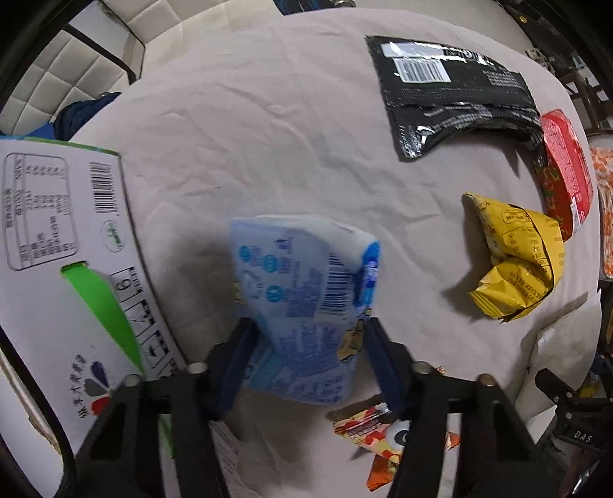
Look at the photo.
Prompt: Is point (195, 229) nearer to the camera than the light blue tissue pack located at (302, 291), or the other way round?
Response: light blue tissue pack located at (302, 291)

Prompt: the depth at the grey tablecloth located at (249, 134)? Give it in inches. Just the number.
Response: 4.3

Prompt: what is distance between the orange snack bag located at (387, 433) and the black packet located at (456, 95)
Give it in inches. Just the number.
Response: 8.6

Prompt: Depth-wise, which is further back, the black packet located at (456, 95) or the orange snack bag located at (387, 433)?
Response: orange snack bag

